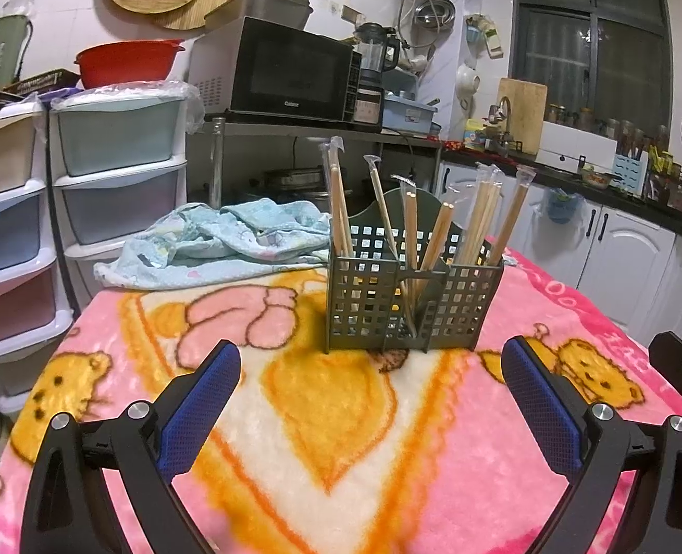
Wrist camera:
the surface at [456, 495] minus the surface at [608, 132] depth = -108 cm
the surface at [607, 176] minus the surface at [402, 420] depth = 96 cm
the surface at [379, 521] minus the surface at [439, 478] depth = -3 cm
